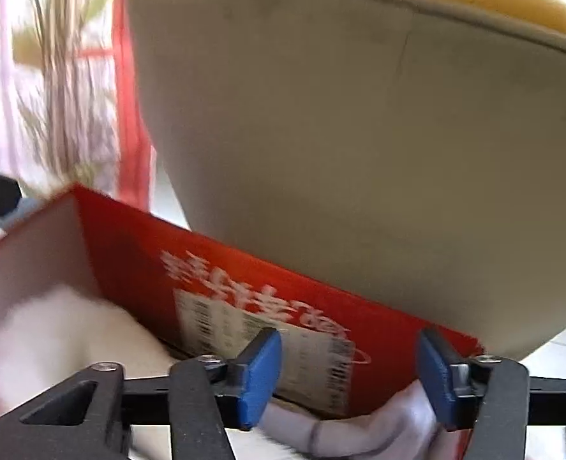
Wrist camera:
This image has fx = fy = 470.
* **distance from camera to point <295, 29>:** 23.2 cm
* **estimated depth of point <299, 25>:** 22.9 cm
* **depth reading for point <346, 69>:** 23.7 cm
